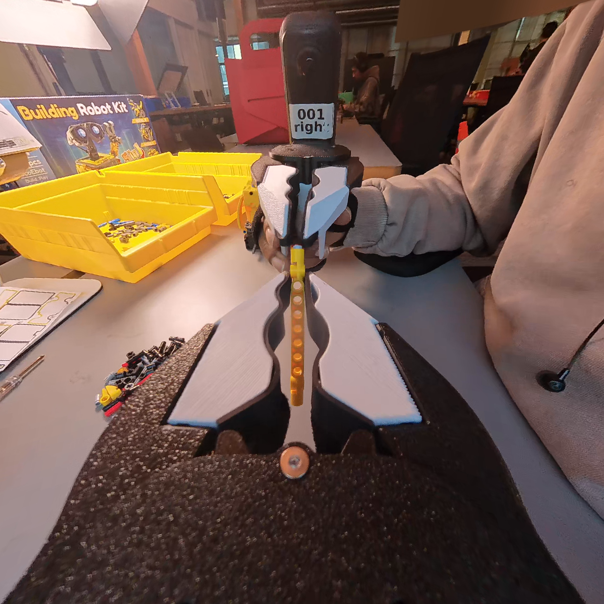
the grey counter @ (408,294) distance to camera (inches) = 13.1
camera-to-surface at (215,474) distance (inches) = 2.0
the surface at (156,598) z distance from camera (inches) = 1.4
measured depth of the long yellow beam @ (297,340) (inches) = 5.6
sensor-to-surface at (247,88) distance (inches) = 34.8
depth of the surface at (515,267) (inches) = 9.1
far object the surface at (444,100) vs the surface at (105,211) = surface at (444,100)
the surface at (556,111) depth (from camera) (inches) = 9.0
